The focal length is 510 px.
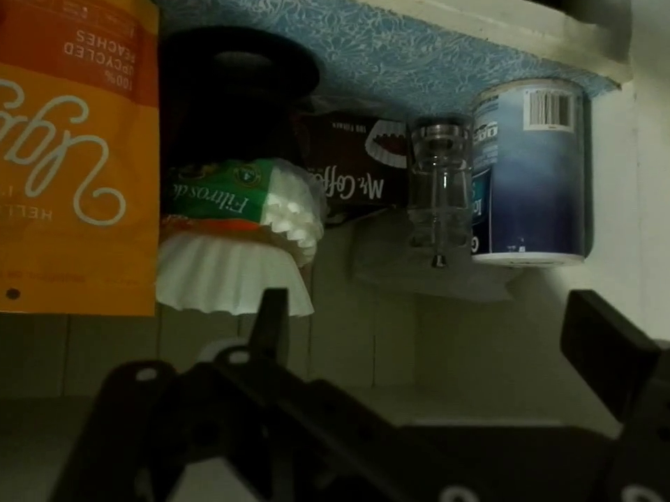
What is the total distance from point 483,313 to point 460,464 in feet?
1.496

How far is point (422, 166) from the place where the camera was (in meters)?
0.485

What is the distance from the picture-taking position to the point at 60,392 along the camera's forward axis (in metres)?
0.469

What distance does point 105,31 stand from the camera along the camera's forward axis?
26.3 centimetres

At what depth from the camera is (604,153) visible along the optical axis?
39.7 cm

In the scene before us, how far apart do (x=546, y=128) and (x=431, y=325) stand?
28.2 centimetres

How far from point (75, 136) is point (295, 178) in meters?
0.129

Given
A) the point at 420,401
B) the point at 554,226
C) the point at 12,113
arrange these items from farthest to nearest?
the point at 420,401, the point at 554,226, the point at 12,113

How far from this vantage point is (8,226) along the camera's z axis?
25.2 centimetres

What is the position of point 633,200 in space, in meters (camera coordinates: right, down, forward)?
(0.211, -0.036, 0.366)

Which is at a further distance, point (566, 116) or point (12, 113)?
point (566, 116)

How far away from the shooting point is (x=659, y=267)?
333 millimetres

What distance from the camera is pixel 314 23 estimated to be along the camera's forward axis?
0.321 m

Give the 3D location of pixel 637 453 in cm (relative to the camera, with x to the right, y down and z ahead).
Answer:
(4.6, 3.1, 7.8)

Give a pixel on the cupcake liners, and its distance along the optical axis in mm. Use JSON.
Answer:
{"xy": [232, 274], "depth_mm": 301}

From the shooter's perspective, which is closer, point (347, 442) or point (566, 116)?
point (347, 442)

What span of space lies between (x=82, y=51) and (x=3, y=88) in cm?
4.1

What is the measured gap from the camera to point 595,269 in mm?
391
